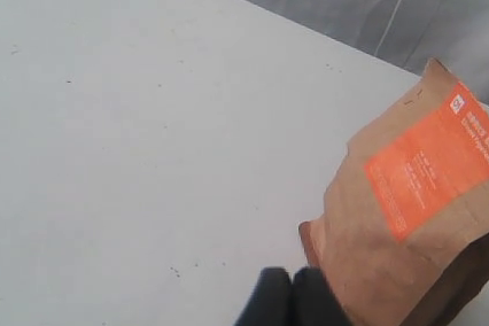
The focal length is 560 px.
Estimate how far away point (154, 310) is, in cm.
35.4
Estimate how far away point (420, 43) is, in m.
0.847
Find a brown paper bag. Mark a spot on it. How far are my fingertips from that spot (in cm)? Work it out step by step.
Where the fingertips would meet: at (292, 308), depth ≈ 12.0 cm
Brown paper bag: at (429, 194), depth ≈ 33.5 cm
Forward = object depth − fingertip depth = 33.5 − 12.0 = 21.5 cm
Right of the fingertips ≈ 8.4 cm
Down from the fingertips ≈ -1.0 cm
Total distance = √(forward² + right² + down²) = √(21.5² + 8.4² + (-1.0)²) = 23.1 cm
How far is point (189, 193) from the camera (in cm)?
44.1
